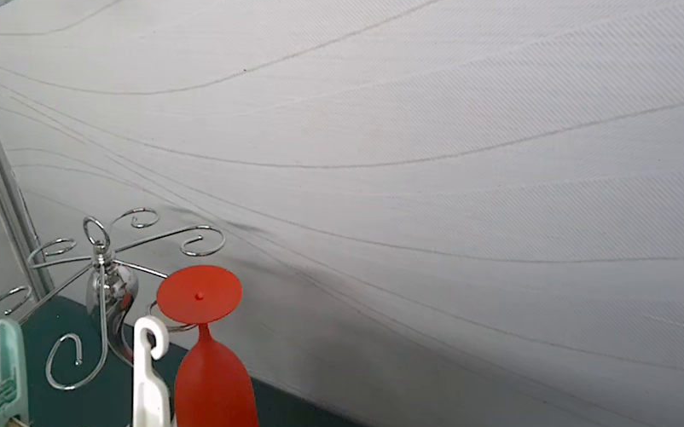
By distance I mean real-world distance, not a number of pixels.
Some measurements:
### So how far is pixel [601, 348] from pixel [22, 113]? Tell me briefly.
Roughly 0.731 m in a straight line.

### Where along the depth axis is pixel [199, 401], counting from the camera? Tell me briefly.
0.532 m or so.

### Determine whether pixel [348, 199] is positioned farther from the camera than pixel [563, 160]. (yes/no)
Yes.

### Which sits further from the lens, pixel [22, 113] or pixel [162, 120]? Tell me briefly.
Farther: pixel [22, 113]

### From the camera's point of view, is pixel [78, 53] more than 0.4 m away? (yes/no)
Yes.

### distance camera pixel [601, 348]
Tell me briefly.
About 0.574 m.

